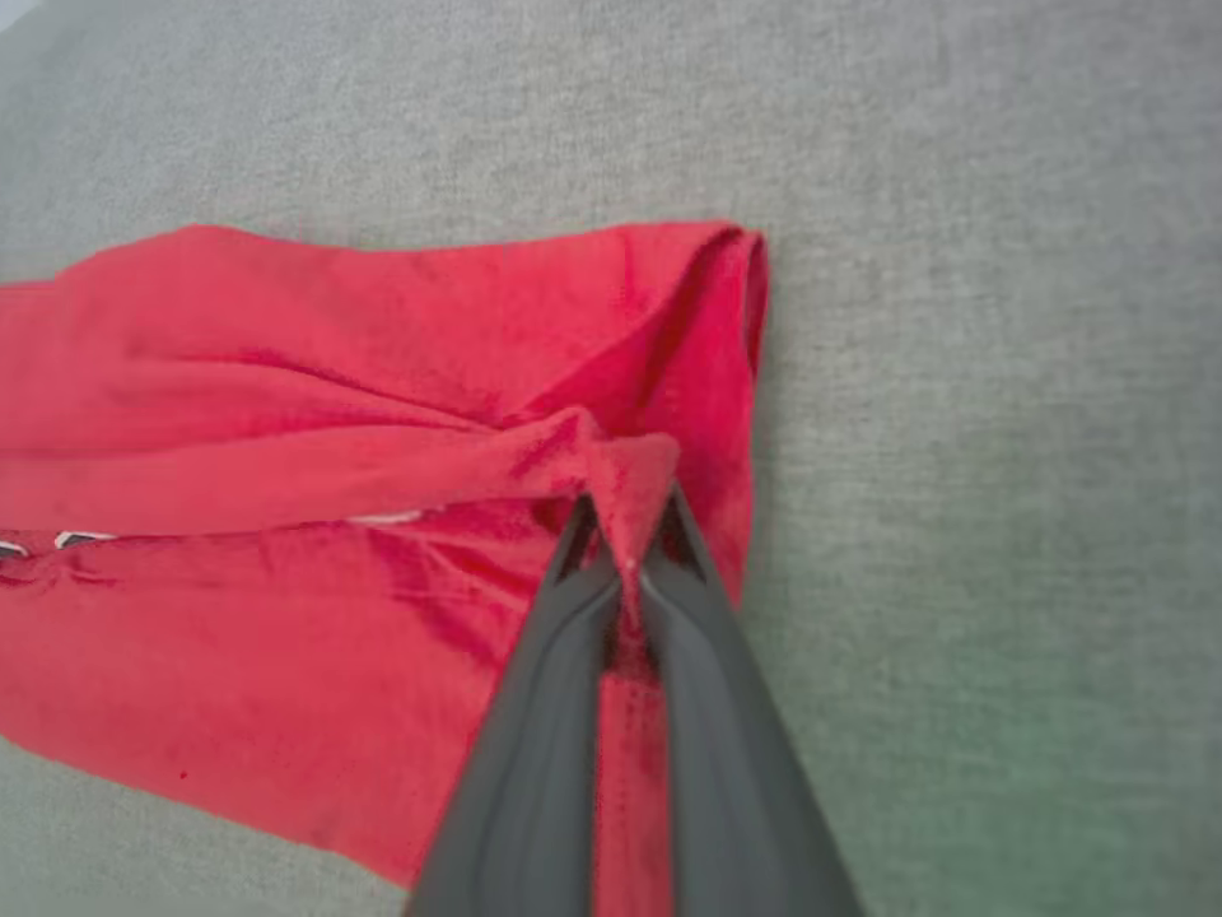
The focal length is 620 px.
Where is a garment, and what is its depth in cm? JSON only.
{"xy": [256, 510], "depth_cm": 15.2}
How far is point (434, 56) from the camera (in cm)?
16.5
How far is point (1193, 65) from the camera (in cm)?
9.7
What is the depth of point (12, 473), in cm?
19.3
